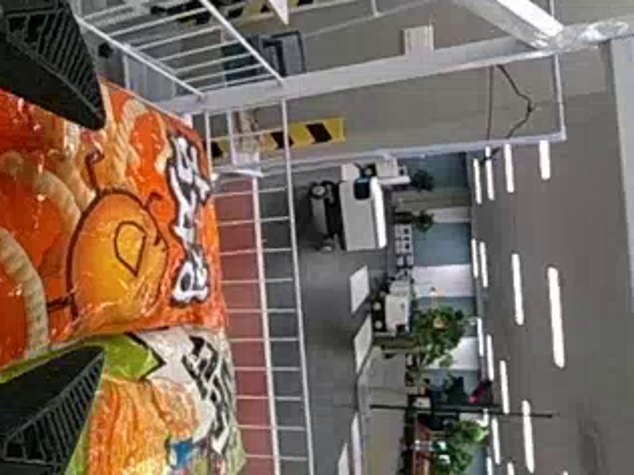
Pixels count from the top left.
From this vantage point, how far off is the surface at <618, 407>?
412.3 cm
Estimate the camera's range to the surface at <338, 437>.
530.9 cm
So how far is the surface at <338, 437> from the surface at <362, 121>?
443.6 cm
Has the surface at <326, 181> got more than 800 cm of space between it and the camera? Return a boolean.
false
